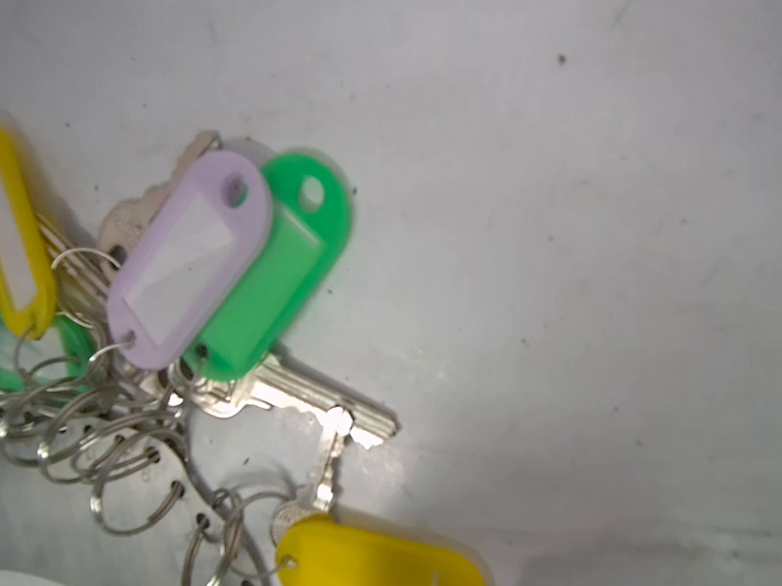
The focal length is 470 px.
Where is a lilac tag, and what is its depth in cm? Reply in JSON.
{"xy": [188, 257], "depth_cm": 9.6}
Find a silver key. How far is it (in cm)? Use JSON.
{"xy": [317, 402], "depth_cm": 10.2}
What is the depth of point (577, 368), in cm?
8.7
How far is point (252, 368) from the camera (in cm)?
10.0
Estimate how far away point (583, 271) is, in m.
0.08
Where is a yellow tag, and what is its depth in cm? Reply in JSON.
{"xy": [6, 227], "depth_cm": 10.8}
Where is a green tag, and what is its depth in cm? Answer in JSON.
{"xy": [279, 278], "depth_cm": 9.4}
